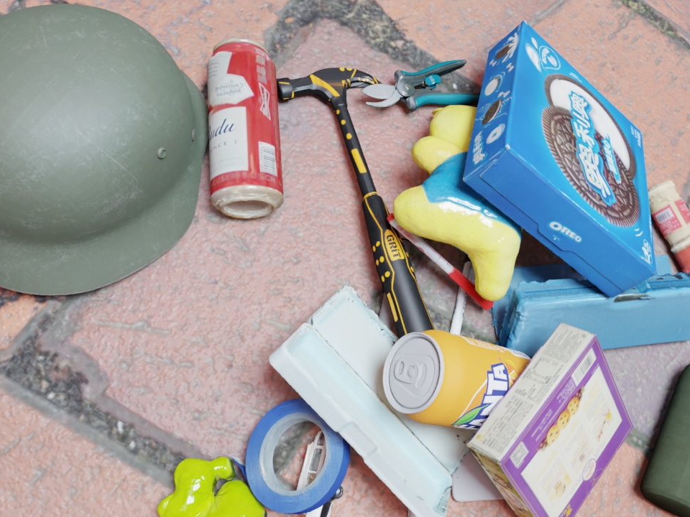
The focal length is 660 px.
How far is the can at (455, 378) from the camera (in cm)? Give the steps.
Endpoints: (384, 363), (506, 394)
Real size: about 11.2 cm
Apparent size = sqrt((506 - 384)^2 + (394 - 363)^2) = 126 px
Depth = focal length * real size / apparent size = 660 * 11.2 / 126 = 58.7 cm
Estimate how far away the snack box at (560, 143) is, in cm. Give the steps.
Endpoints: (477, 102), (656, 272)
Real size: about 24.4 cm
Apparent size = sqrt((656 - 477)^2 + (272 - 102)^2) = 247 px
Depth = focal length * real size / apparent size = 660 * 24.4 / 247 = 65.2 cm
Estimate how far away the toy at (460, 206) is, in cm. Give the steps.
Endpoints: (435, 109), (503, 296)
Real size: about 19.9 cm
Apparent size = sqrt((503 - 435)^2 + (296 - 109)^2) = 199 px
Depth = focal length * real size / apparent size = 660 * 19.9 / 199 = 66.0 cm
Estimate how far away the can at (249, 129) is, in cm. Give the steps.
Endpoints: (241, 39), (247, 219)
Real size: about 17.6 cm
Apparent size = sqrt((247 - 241)^2 + (219 - 39)^2) = 180 px
Depth = focal length * real size / apparent size = 660 * 17.6 / 180 = 64.5 cm
